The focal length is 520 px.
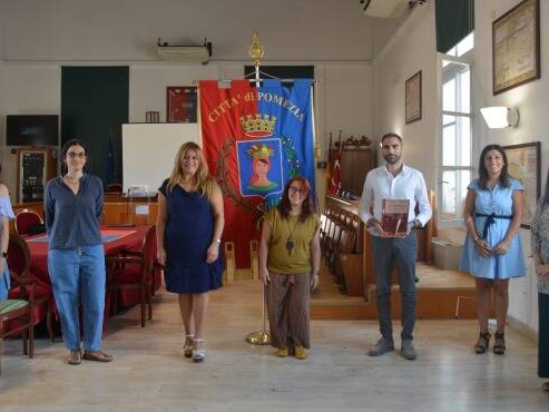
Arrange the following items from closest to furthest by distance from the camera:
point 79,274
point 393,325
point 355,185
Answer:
point 79,274
point 393,325
point 355,185

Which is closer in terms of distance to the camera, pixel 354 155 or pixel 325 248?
pixel 325 248

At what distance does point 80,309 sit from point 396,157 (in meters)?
2.61

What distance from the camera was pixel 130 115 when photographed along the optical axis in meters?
10.4

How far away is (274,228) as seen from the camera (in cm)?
353

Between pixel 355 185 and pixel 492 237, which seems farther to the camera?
pixel 355 185

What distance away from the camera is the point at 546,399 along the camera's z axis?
290 cm

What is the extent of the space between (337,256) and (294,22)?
6.55 m

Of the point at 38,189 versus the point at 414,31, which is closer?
the point at 414,31

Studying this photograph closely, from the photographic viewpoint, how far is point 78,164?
10.9ft

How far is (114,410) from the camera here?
2772 millimetres

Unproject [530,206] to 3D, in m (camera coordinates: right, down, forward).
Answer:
(2.01, 0.00, 4.07)

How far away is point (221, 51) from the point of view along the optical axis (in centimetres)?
1027

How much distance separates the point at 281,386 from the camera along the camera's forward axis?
3095 mm

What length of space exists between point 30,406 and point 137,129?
760cm

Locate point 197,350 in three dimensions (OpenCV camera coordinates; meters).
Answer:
(-0.52, 0.97, 3.52)

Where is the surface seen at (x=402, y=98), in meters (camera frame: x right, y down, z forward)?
(1.97, -1.65, 8.00)

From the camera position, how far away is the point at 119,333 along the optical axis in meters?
4.26

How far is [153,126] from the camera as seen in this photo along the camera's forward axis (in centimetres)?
988

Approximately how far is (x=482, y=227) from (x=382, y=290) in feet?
2.64

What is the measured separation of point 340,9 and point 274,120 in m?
7.25

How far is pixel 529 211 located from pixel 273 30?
7425mm

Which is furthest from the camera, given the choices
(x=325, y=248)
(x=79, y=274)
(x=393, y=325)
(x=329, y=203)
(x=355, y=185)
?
(x=355, y=185)
